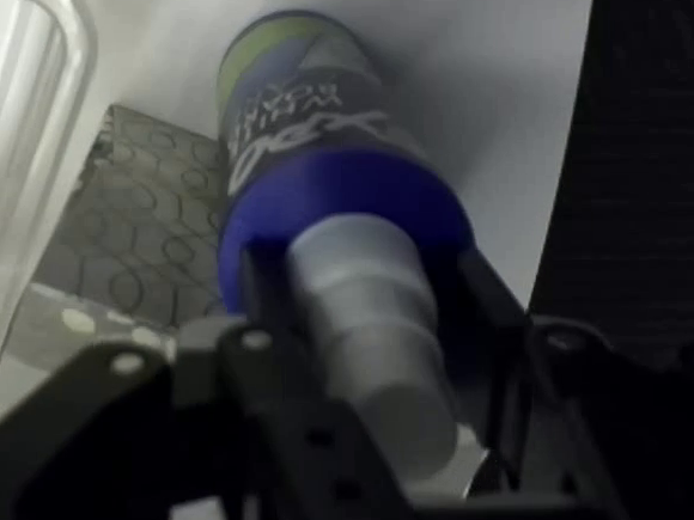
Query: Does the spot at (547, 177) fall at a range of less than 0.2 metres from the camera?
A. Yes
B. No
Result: B. No
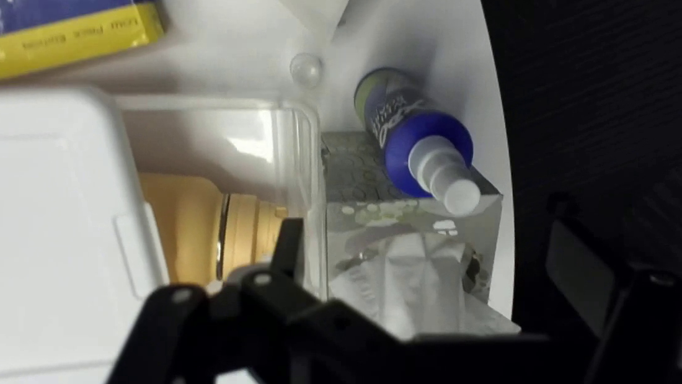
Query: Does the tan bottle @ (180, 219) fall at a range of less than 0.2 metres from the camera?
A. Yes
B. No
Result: B. No
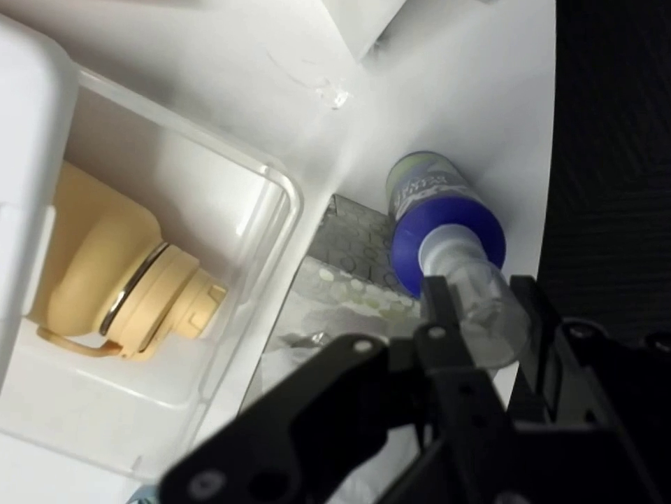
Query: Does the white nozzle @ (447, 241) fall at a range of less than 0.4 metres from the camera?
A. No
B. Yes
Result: B. Yes
